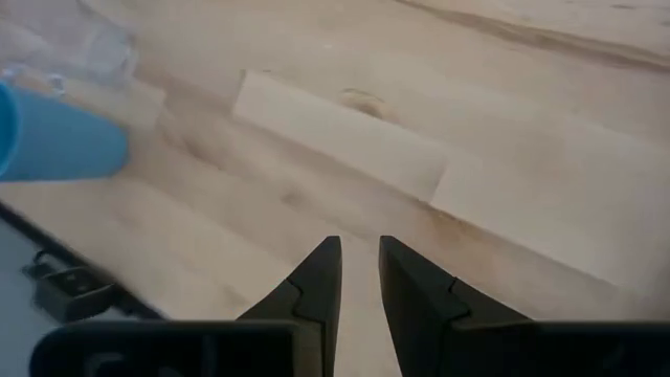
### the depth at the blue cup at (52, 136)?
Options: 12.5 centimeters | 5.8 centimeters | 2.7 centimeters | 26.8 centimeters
26.8 centimeters

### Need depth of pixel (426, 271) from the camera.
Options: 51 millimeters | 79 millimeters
79 millimeters

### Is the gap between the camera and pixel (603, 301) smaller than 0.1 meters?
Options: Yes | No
No

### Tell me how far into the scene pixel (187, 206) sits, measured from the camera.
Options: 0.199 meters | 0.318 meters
0.318 meters

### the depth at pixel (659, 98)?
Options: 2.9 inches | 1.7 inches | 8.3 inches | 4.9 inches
8.3 inches

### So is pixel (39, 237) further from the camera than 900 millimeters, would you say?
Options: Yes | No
No

